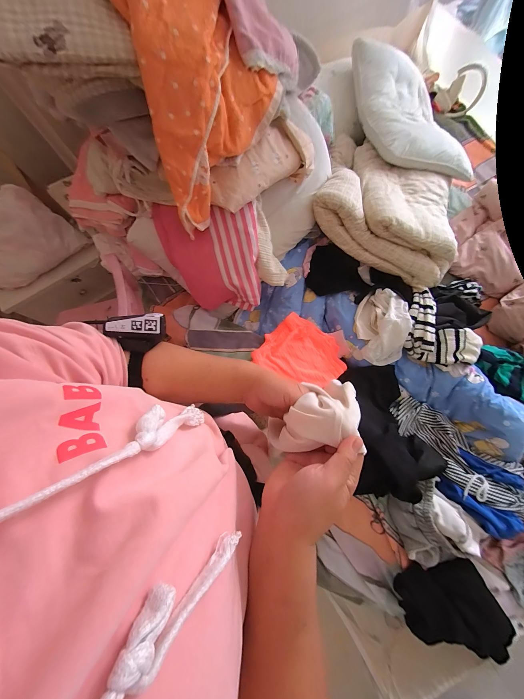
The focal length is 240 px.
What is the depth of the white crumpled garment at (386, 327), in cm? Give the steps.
Edges: (382, 289), (382, 365)
Real size ≈ 24.5 cm
Apparent size = 365 − 289 = 76 px
Depth = focal length × real size / apparent size = 240 × 24.5 / 76 = 77.4 cm
